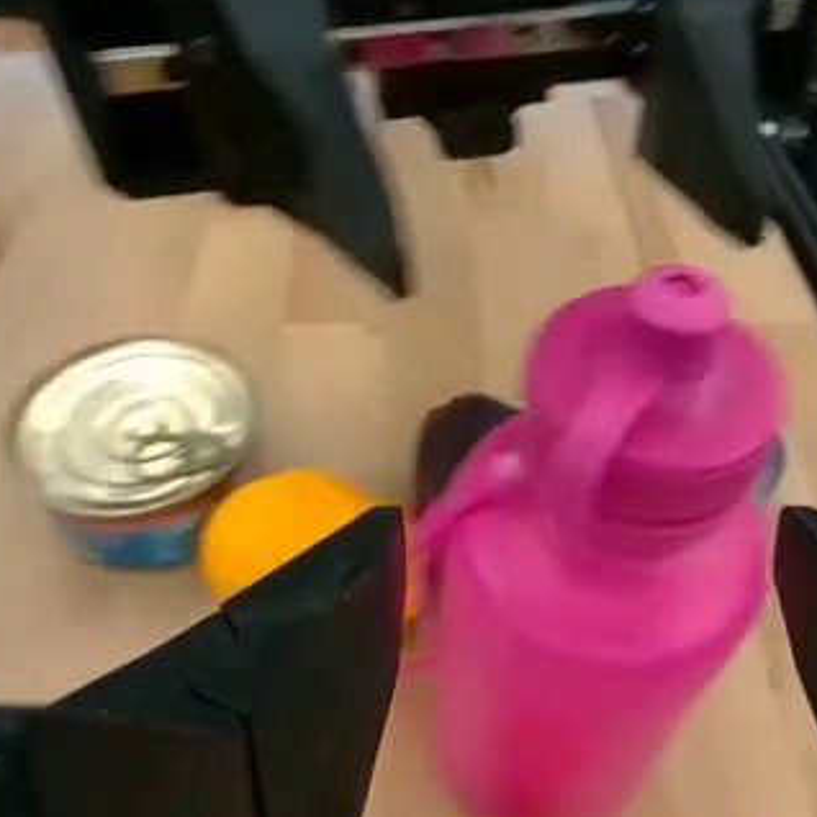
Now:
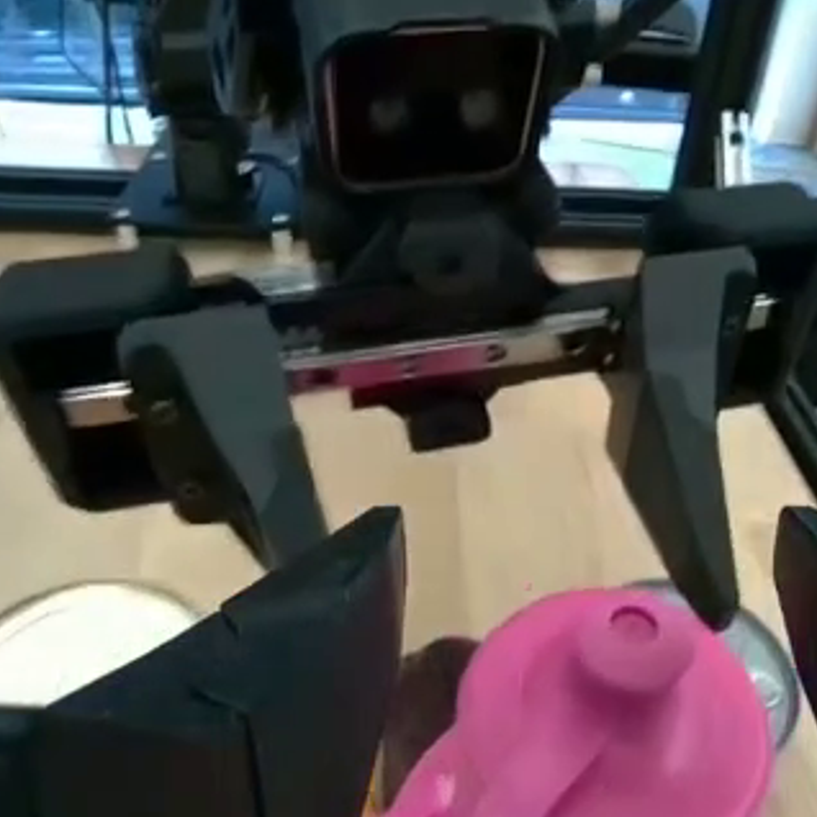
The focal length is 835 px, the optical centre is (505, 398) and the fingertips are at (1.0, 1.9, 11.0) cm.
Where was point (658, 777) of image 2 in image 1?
[694, 416]
